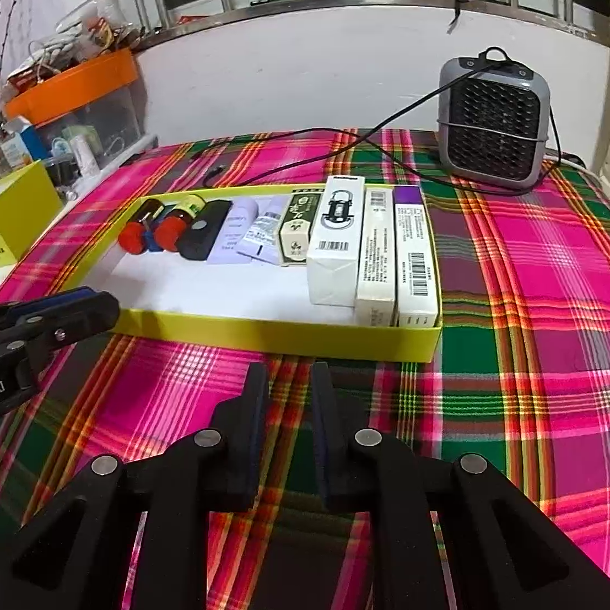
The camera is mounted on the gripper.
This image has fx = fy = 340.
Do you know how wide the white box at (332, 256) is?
3.0 centimetres.

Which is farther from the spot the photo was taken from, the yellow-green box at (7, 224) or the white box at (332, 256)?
The yellow-green box.

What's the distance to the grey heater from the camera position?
26.0 centimetres.

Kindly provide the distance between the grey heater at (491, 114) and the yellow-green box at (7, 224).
60.6 centimetres.

